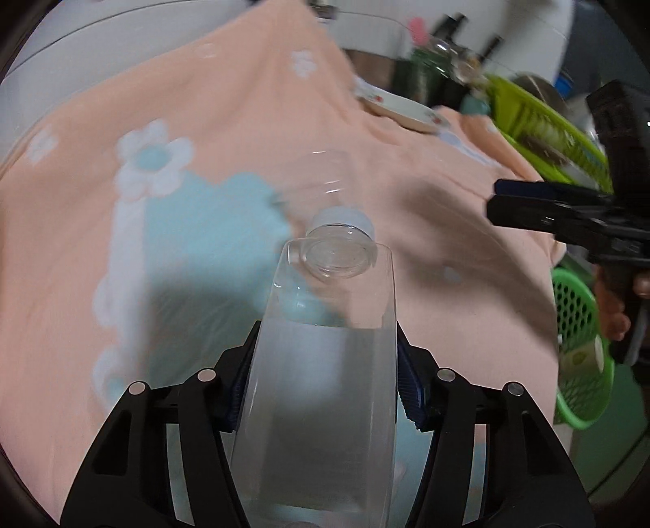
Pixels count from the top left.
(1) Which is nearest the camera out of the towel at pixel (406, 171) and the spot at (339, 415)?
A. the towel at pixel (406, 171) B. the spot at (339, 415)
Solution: B
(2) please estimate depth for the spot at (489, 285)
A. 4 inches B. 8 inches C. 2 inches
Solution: B
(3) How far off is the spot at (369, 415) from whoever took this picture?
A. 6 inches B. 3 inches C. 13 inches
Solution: B
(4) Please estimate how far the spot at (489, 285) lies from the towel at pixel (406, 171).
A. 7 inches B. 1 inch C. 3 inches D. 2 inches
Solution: A
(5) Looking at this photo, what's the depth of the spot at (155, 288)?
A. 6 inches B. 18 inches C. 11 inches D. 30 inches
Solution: A
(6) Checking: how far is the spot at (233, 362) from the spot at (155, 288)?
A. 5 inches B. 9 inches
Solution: A
